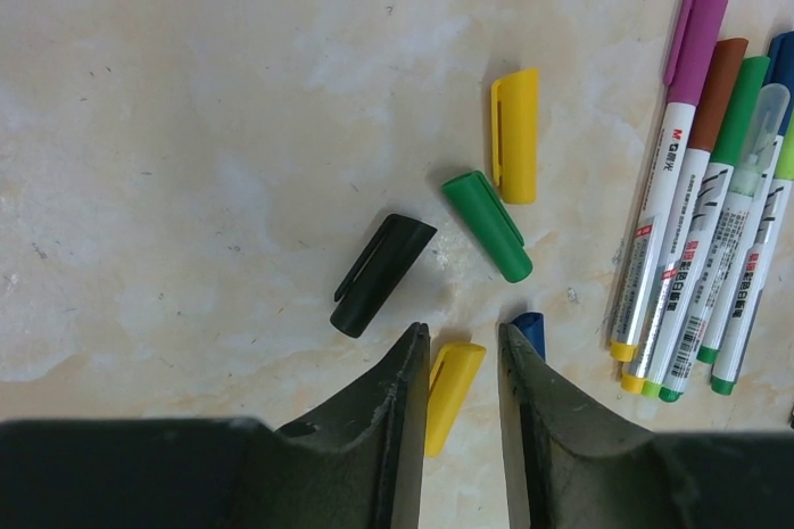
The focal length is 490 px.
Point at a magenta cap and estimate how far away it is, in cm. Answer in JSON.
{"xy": [697, 40], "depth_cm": 17.3}
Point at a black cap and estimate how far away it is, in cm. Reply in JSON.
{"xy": [403, 236], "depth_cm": 14.5}
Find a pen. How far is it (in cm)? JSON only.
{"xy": [641, 273], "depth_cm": 18.8}
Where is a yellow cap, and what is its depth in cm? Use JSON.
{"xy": [460, 355], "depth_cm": 16.7}
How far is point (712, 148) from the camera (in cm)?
18.6
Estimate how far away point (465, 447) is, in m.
0.19
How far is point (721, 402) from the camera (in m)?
0.24
